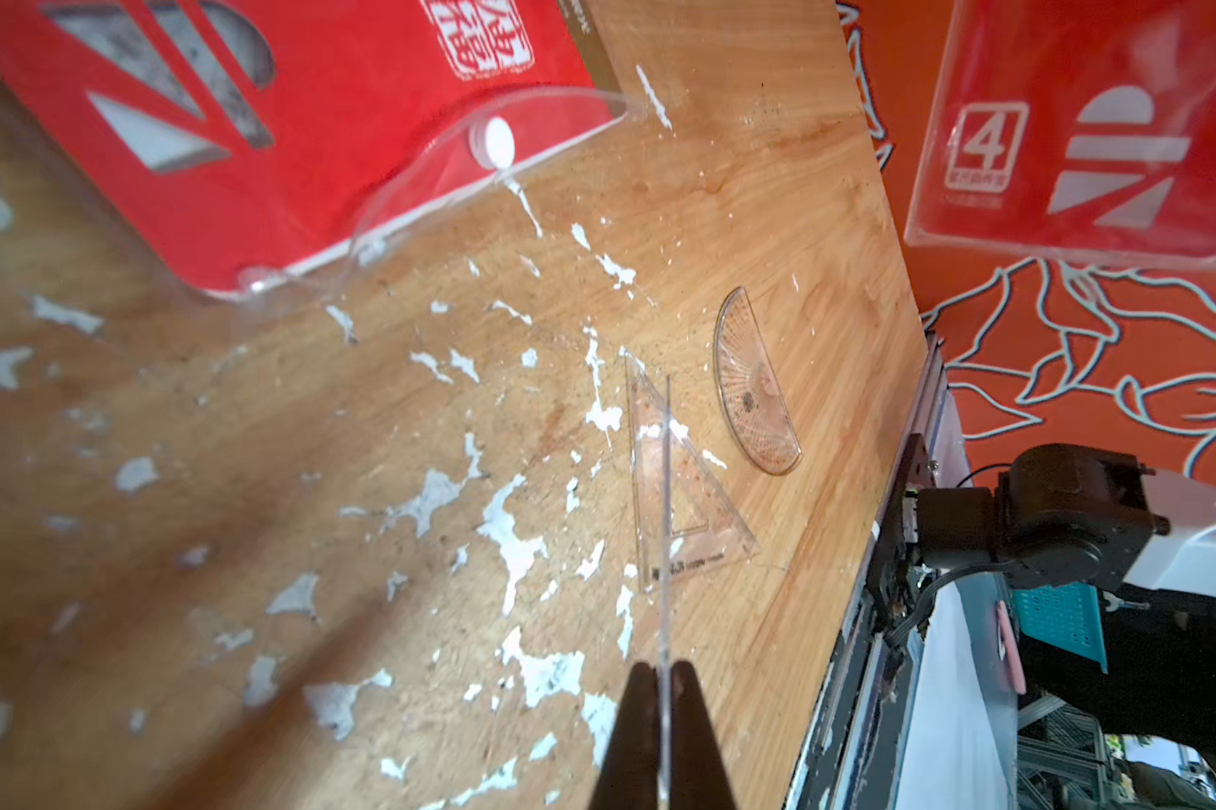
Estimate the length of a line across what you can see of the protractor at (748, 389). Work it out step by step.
Real size ~ 8.8 cm
Opposite edges: (720, 309), (778, 475)
Size in pixels = sqrt((778 - 720)**2 + (475 - 309)**2) = 176 px
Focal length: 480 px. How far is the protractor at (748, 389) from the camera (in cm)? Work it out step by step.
Depth = focal length * real size / size in pixels = 480 * 8.8 / 176 = 24.0 cm
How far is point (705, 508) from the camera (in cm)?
20.9
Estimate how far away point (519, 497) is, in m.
0.143
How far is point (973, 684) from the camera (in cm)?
53.1
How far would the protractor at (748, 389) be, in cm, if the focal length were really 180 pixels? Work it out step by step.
Depth = focal length * real size / size in pixels = 180 * 8.8 / 176 = 9.0 cm
